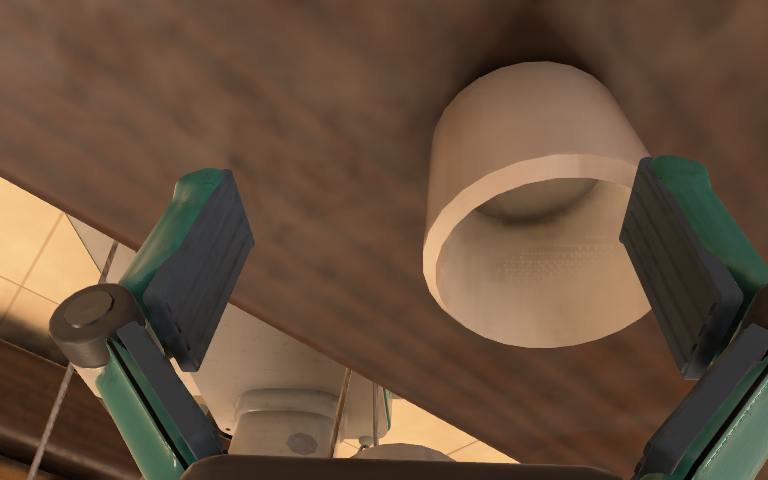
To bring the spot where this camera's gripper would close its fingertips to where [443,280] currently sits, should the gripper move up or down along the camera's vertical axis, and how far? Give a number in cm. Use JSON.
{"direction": "down", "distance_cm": 2.3}

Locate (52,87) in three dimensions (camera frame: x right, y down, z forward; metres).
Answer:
(-0.135, -0.062, 0.218)

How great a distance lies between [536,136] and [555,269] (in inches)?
3.00

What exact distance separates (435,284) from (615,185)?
0.288ft

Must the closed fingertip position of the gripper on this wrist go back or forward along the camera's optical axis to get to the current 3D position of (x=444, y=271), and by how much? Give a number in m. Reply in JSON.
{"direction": "forward", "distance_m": 0.051}

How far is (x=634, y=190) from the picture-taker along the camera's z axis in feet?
0.410

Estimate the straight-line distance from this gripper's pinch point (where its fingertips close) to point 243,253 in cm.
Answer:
5.0

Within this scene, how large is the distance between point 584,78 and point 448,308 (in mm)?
93

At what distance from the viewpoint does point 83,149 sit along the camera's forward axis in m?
0.237

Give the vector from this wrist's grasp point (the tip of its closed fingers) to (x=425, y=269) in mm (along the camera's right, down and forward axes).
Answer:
(2, 19, 36)

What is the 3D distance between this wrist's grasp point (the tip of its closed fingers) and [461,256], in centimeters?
7.4

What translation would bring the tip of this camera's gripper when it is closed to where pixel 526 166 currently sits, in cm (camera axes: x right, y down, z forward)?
(2.7, -1.0, 0.8)

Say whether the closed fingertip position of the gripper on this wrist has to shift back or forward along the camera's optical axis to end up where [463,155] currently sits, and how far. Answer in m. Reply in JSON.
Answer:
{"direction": "forward", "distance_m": 0.030}

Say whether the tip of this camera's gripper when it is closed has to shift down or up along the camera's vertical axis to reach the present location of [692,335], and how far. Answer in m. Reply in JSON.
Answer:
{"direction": "down", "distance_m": 0.027}

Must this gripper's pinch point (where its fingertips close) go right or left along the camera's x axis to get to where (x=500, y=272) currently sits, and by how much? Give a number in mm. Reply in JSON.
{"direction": "right", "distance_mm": 35}

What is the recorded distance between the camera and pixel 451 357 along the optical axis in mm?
316

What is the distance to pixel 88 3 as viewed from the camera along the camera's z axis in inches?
7.67

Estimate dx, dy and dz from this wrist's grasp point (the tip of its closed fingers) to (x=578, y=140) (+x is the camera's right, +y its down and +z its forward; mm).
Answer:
(42, -18, 11)

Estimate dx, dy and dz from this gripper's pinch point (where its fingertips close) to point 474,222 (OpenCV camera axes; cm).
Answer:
(2.7, 0.2, 9.2)

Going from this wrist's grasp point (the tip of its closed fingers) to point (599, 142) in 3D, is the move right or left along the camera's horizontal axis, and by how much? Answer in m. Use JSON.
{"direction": "right", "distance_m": 0.048}
